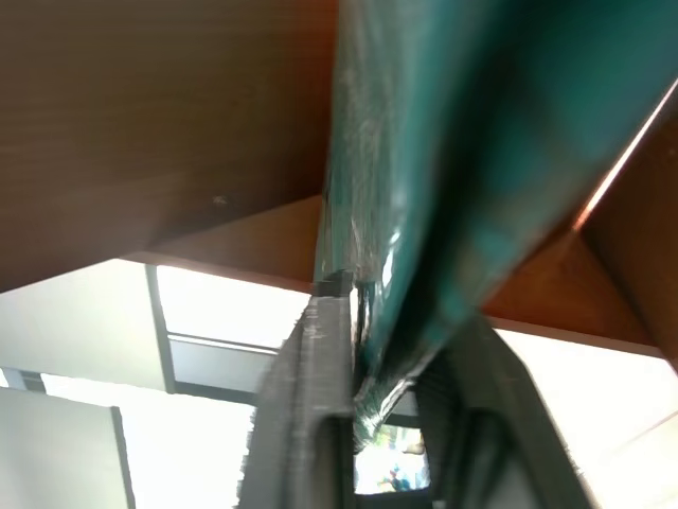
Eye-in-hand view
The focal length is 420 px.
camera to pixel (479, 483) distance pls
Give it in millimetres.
64
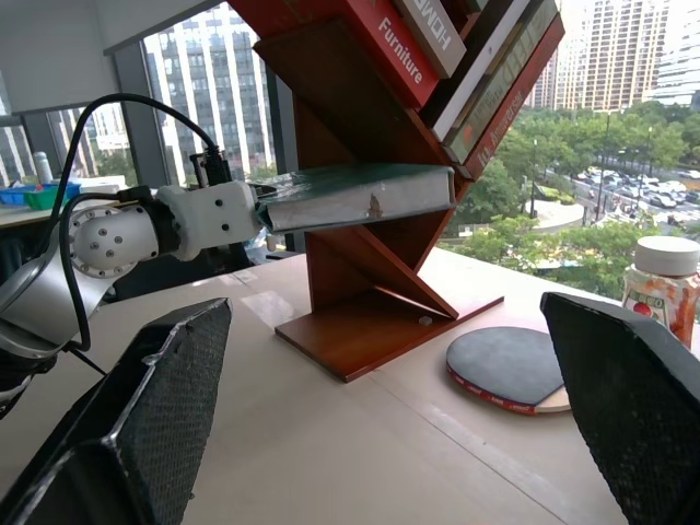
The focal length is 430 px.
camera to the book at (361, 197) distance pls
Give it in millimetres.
337
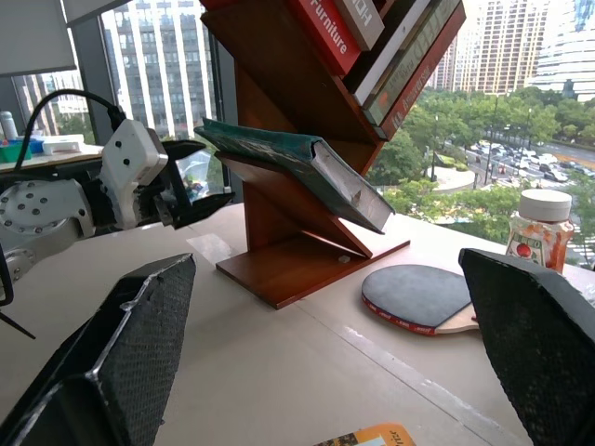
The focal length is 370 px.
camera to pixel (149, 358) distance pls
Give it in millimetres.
71
